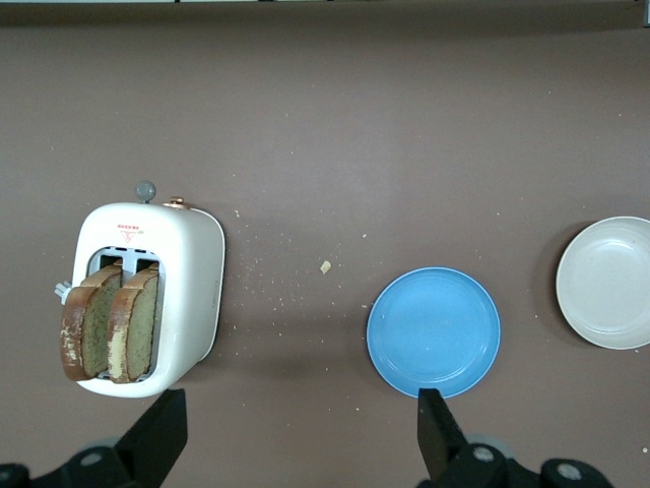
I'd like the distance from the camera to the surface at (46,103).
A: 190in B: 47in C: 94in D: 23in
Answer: D
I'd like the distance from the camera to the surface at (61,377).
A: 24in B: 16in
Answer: A
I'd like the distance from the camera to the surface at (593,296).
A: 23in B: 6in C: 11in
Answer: A
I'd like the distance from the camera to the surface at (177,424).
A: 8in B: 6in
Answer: B
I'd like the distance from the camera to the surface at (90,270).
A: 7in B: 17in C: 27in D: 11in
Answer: B
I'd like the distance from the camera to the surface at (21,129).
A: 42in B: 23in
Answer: B
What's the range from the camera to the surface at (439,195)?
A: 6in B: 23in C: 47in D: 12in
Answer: B
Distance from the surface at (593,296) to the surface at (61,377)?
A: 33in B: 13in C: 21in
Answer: A
